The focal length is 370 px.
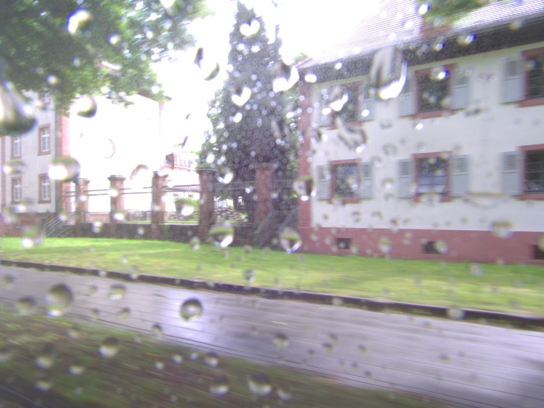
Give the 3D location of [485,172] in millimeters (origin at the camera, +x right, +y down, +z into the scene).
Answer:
(7126, -993, 12953)

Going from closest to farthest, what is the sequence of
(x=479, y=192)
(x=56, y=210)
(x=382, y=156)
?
(x=479, y=192)
(x=382, y=156)
(x=56, y=210)

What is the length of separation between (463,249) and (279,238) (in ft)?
21.5

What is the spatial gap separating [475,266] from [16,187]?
1209 inches

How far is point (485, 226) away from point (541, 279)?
500 centimetres

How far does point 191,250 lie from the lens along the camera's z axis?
14004mm

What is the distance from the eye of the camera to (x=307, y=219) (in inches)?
626

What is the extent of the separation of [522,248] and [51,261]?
1440 cm

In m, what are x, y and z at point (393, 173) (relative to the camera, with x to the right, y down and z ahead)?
(4.54, -1.09, 14.33)

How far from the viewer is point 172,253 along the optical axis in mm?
12703

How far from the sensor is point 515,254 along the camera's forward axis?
12.4m

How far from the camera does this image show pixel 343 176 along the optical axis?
19.1 meters

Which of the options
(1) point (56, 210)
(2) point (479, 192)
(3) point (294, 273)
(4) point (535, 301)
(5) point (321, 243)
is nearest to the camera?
(4) point (535, 301)

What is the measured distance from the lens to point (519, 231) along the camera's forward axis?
12445 mm

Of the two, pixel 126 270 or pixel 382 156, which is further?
pixel 382 156

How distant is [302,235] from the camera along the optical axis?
52.3ft

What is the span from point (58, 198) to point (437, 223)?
23.3m

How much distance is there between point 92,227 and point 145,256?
13511mm

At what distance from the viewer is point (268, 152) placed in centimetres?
1755

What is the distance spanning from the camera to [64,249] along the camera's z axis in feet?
41.8

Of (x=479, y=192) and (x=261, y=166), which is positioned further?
(x=261, y=166)

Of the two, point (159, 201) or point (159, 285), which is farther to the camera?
point (159, 201)

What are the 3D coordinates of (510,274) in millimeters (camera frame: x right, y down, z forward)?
(5381, 1545, 8703)
